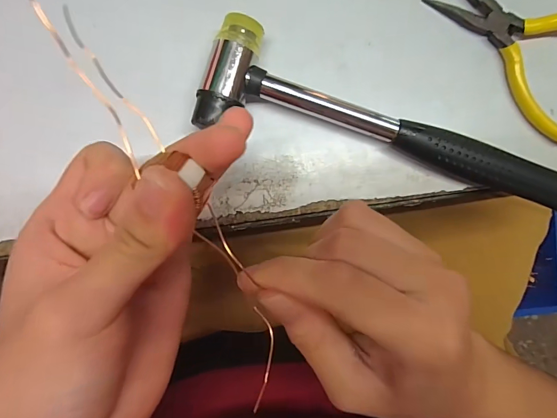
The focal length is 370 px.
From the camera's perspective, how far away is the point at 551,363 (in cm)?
100.6

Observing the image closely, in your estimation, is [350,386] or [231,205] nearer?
[350,386]

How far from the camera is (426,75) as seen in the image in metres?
0.21

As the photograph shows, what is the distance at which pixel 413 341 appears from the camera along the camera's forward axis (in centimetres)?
12.7

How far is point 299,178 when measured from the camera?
20.5cm

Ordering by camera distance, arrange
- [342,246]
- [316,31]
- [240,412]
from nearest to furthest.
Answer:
1. [342,246]
2. [316,31]
3. [240,412]

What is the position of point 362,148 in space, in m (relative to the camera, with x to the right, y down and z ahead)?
(0.048, -0.035, 0.206)

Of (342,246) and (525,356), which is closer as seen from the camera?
(342,246)

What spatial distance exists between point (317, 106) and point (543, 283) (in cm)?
95.6

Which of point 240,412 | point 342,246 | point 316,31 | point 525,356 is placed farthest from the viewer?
point 525,356

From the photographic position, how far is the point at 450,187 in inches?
8.24

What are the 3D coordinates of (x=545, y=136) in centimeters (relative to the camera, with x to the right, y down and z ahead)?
(15.8, -4.3, 20.7)

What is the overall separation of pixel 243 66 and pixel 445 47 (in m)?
0.12

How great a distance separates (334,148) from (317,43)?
0.06m

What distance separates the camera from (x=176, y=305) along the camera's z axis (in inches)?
6.51

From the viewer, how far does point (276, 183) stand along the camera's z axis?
20.5 cm

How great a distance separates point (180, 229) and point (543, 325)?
47.27 inches

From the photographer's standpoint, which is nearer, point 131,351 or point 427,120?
point 131,351

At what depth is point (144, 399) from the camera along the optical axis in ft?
0.49

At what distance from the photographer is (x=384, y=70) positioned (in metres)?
0.21

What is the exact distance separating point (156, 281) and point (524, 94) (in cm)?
22.1

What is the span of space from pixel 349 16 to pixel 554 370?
1223mm

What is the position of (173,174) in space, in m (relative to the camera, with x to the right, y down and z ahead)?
(-0.032, -0.011, 0.114)
